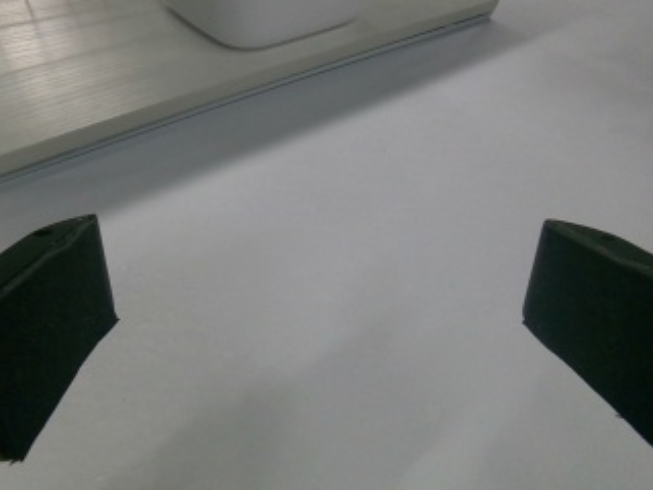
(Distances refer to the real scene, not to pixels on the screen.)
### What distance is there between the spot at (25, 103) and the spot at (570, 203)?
The distance is about 0.274 m.

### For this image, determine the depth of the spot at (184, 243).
About 0.179 m from the camera.

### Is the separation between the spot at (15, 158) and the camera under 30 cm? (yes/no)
yes

